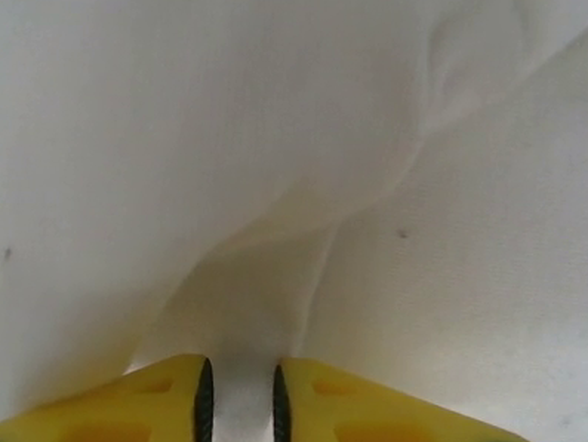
Depth estimate for point column 211, row 106, please.
A: 0.153 m B: 0.089 m
B
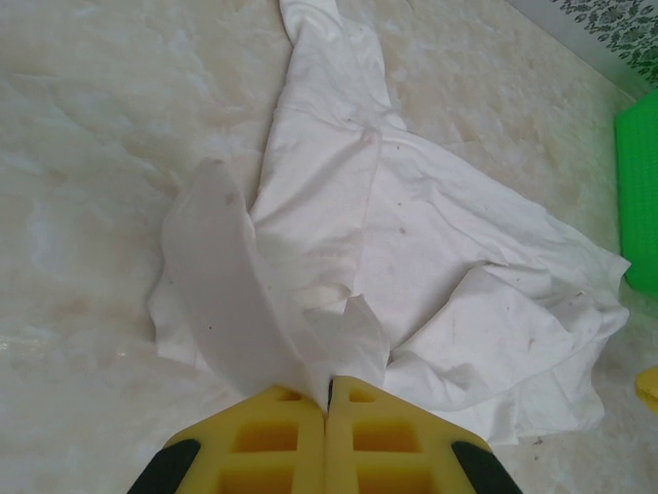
Depth estimate for point column 643, row 177, please.
A: 1.023 m B: 1.813 m C: 0.578 m D: 0.326 m
C
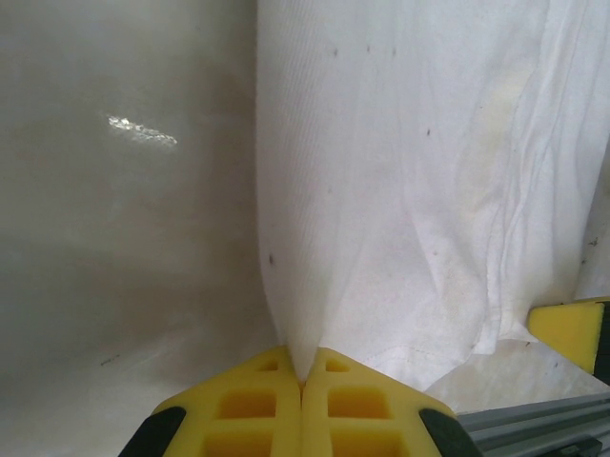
Depth estimate for point column 456, row 350, please.
A: 0.268 m B: 0.182 m C: 0.395 m
B
